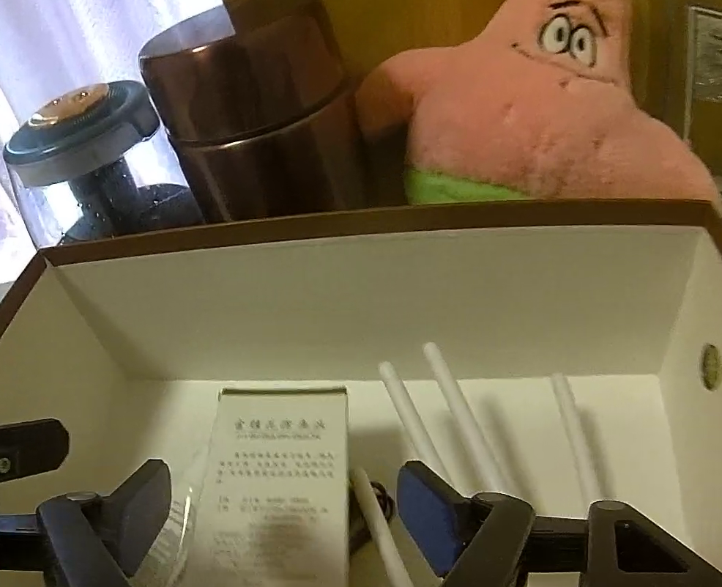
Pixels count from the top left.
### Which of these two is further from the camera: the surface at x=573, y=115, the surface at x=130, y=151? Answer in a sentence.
Of the surface at x=573, y=115 and the surface at x=130, y=151, the one with the larger depth is the surface at x=130, y=151.

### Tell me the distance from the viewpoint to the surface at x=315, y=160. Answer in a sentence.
The estimated depth of the surface at x=315, y=160 from the camera is 29.6 centimetres.

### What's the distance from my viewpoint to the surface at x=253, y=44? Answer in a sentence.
The distance from the camera to the surface at x=253, y=44 is 25.0 centimetres.

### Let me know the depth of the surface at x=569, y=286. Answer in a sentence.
The estimated depth of the surface at x=569, y=286 from the camera is 24.4 centimetres.

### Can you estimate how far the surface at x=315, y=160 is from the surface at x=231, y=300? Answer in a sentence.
The distance from the surface at x=231, y=300 to the surface at x=315, y=160 is 9.0 centimetres.

